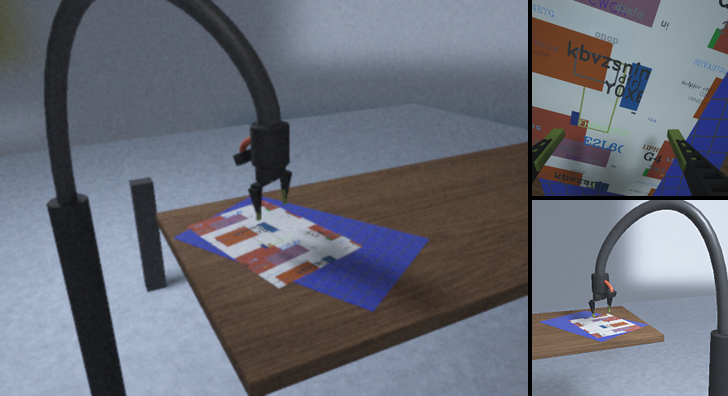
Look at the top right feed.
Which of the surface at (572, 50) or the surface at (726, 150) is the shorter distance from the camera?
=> The nearer one is the surface at (572, 50).
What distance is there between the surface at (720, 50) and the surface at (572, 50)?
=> ~141 mm
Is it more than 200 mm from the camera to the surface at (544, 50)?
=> No.
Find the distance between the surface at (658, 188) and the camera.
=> I'd estimate 203 mm.
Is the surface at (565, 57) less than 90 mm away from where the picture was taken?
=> No.
